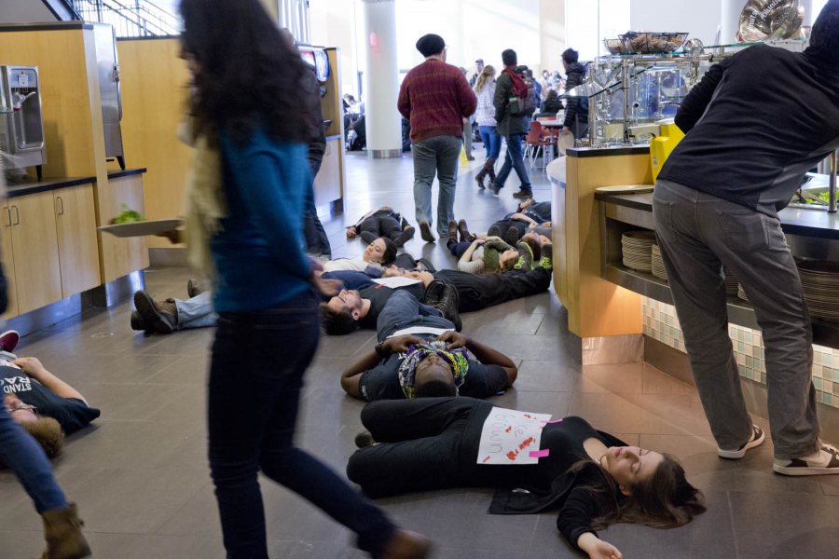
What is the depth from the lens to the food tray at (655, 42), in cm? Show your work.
Edges: (621, 40), (685, 41)
Physical size across the line of sight ≈ 32.4 cm
Apparent size = √((685 − 621)² + (41 − 40)²) = 64 px
Focal length ≈ 940 px
Distance = focal length × physical size / apparent size = 940 × 32.4 / 64 = 475.9 cm
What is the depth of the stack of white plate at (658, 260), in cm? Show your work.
Edges: (653, 244), (664, 281)
Physical size across the line of sight ≈ 17.4 cm
Apparent size = √((664 − 653)² + (281 − 244)²) = 39 px
Distance = focal length × physical size / apparent size = 940 × 17.4 / 39 = 419.4 cm
